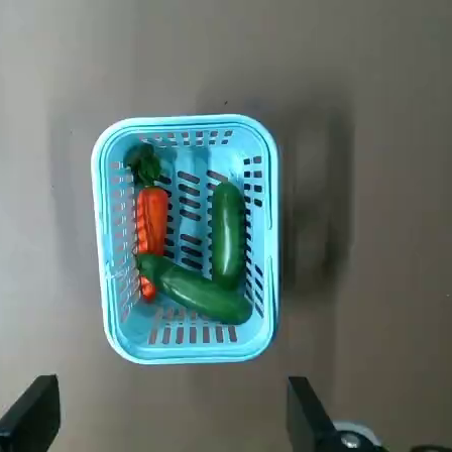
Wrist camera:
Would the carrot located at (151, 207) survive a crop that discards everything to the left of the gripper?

no

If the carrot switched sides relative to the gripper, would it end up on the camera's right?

yes

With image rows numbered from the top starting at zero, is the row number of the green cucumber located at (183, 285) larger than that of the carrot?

yes

